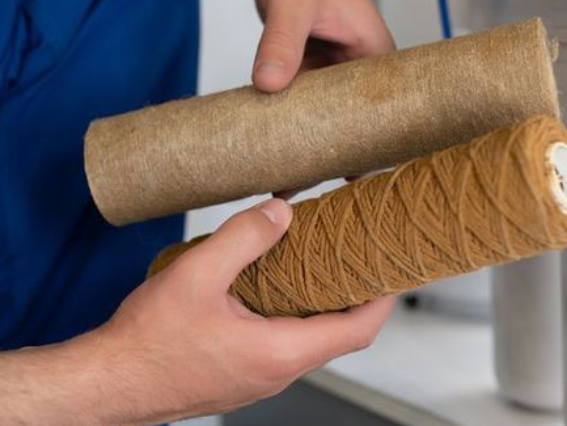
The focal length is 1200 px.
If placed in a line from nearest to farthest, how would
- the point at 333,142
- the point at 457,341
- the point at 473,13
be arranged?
the point at 333,142 < the point at 473,13 < the point at 457,341

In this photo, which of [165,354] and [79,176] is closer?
[165,354]

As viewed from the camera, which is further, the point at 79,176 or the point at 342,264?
the point at 79,176

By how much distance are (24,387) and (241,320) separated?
12 cm

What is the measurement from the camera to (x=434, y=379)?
110 cm

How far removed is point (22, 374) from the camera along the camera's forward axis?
25.9 inches

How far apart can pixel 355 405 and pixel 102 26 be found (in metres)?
0.43

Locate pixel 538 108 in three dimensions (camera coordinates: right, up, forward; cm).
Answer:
(14, 6, 66)

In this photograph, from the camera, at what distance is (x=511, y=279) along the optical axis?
3.29ft

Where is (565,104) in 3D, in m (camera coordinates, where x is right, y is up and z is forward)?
(0.21, 0.08, 0.88)

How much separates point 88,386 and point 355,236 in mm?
168

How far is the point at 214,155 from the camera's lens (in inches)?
29.9

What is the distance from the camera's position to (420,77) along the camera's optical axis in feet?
2.27

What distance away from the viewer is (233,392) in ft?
2.27

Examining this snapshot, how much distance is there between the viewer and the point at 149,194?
0.80 m

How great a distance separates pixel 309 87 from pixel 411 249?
144 millimetres

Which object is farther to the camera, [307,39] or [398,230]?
[307,39]

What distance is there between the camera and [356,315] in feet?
2.36

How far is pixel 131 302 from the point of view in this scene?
2.20 ft

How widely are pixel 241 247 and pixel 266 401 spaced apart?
0.64m

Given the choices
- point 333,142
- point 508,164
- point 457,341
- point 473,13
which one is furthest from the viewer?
point 457,341

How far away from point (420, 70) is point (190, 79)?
15.3 inches

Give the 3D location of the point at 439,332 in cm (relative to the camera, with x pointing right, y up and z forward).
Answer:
(16, -12, 124)
